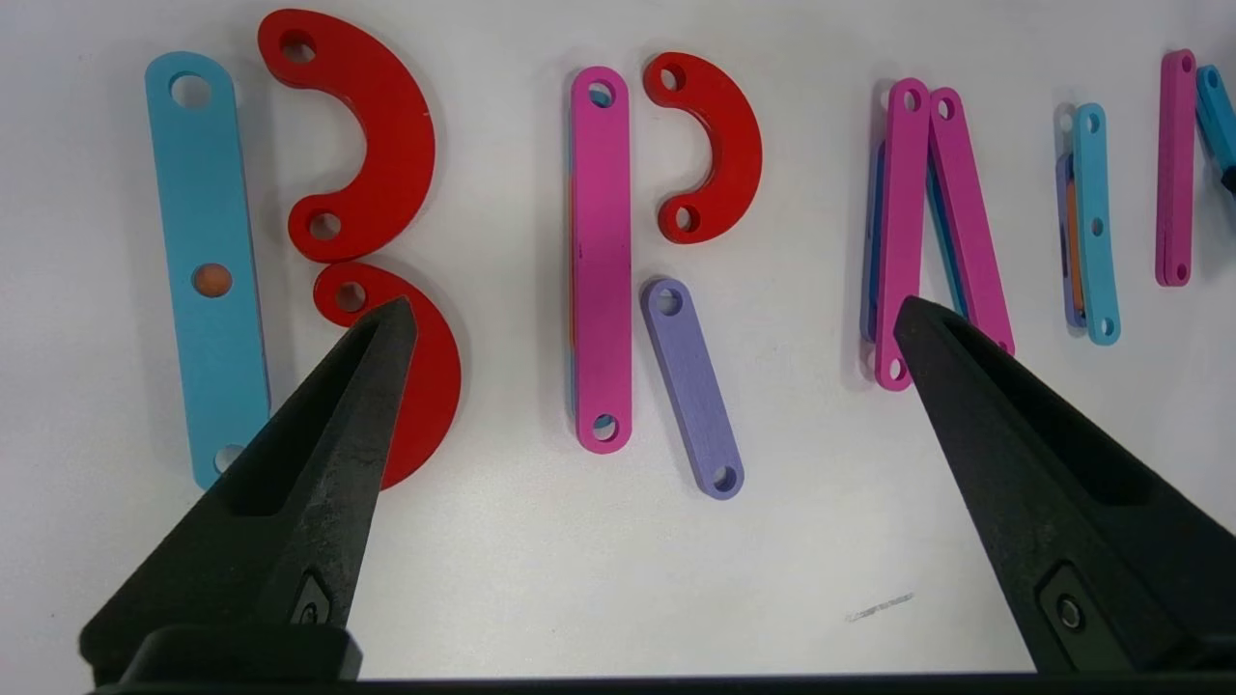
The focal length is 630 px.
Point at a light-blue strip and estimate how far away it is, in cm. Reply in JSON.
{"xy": [205, 261], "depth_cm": 16.8}
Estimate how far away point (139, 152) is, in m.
0.172
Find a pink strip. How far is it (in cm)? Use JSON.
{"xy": [601, 261], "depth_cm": 21.2}
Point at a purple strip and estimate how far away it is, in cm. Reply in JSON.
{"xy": [694, 386], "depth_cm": 23.2}
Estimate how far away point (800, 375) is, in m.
0.258
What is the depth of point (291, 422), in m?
0.085
